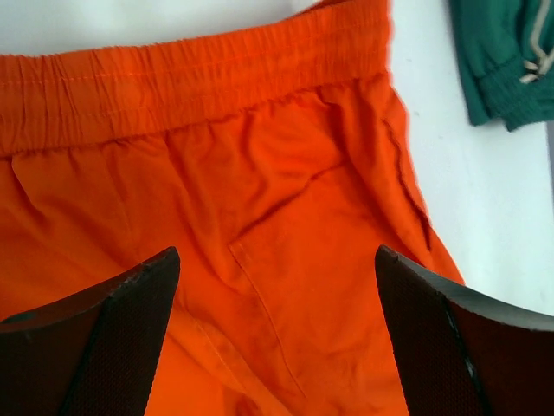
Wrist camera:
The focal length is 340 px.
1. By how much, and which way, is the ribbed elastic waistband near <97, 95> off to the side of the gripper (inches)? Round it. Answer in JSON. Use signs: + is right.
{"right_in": -4}
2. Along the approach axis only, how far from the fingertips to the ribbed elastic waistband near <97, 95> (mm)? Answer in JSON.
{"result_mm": 93}
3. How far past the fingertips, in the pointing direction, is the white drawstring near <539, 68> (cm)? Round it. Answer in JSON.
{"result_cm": 30}
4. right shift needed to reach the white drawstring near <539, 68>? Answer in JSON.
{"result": true}
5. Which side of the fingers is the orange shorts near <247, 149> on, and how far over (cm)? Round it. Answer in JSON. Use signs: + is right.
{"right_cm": -2}
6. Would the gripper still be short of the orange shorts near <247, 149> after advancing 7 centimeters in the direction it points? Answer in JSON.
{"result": true}
